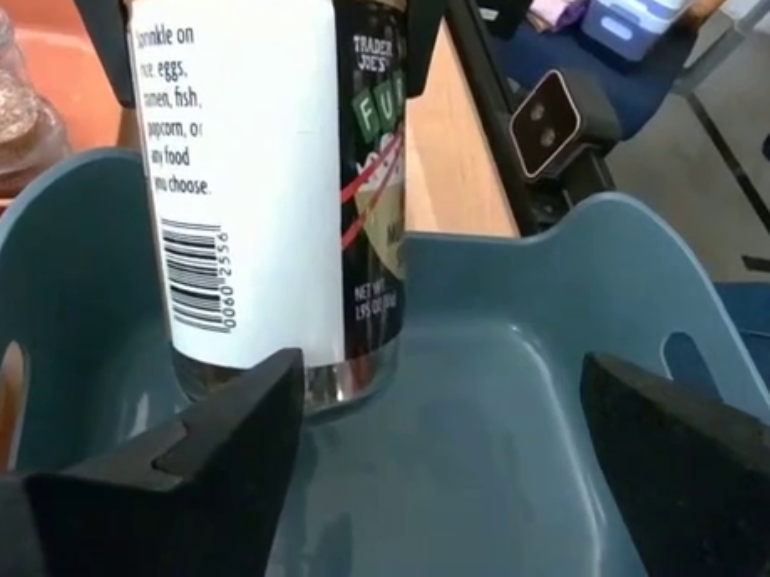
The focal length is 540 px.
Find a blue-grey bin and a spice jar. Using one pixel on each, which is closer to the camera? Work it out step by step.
Blue-grey bin: pixel (511, 412), depth ≈ 21.9 cm
Spice jar: pixel (265, 174), depth ≈ 9.6 cm
Compare the depths: 9.6 < 21.9
Answer: spice jar
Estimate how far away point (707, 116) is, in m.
2.056
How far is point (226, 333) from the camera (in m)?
0.106
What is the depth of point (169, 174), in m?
0.103
